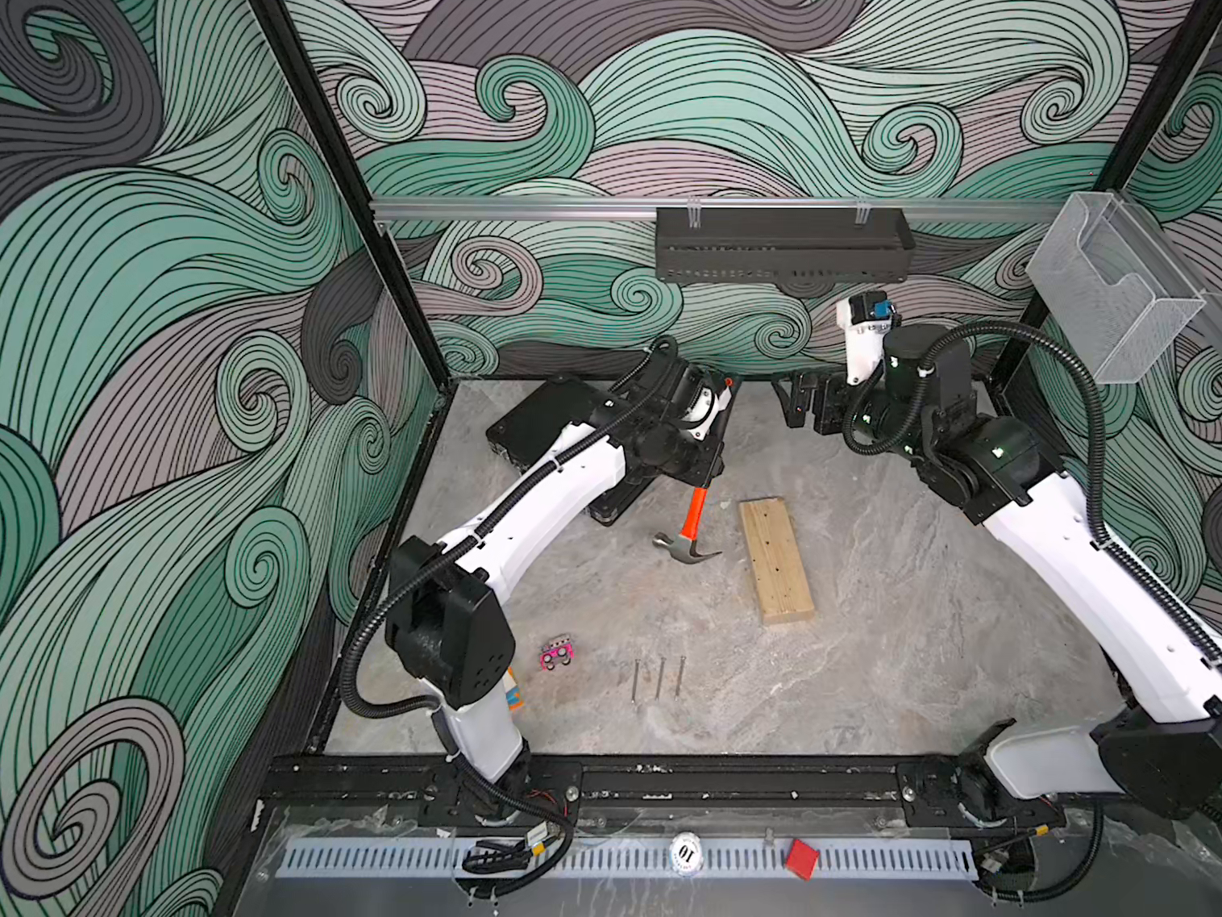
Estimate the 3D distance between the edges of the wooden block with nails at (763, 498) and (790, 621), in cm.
20.4
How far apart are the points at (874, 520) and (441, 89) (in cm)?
95.2
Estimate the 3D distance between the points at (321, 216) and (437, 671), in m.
0.751
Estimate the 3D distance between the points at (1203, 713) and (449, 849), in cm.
78.5
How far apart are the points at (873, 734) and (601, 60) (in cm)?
100.4
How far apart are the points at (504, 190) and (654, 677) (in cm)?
80.1
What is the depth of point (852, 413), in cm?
57.5
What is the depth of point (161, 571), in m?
0.622
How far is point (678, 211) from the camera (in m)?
0.954
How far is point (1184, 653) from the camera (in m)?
0.402
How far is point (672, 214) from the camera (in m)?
0.953
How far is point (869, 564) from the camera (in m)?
0.963
